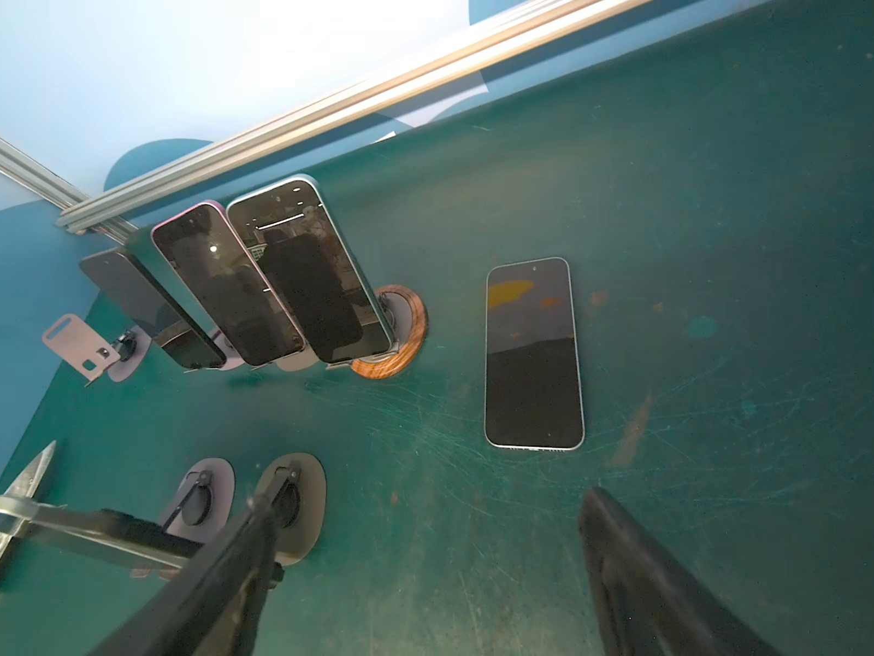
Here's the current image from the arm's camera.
Across and up/down, how far is the round-based stand at x=299, y=536 from where the TCP is pointing? (in centimeters) Just the number. Count right and down as positive.
Answer:
-10.0, 21.7
Teleop check — nudging the hand 60 centimeters forward, would it still be short of the dark phone at x=113, y=267? (Y/N)
Answer:
N
gripper to the dark phone at x=113, y=267: go left or go right?
Answer:
left
How much farther forward along the approach axis is the round-based stand at x=299, y=536 than the fingertips? (in centimeters) Just the number.
Answer:
13.2
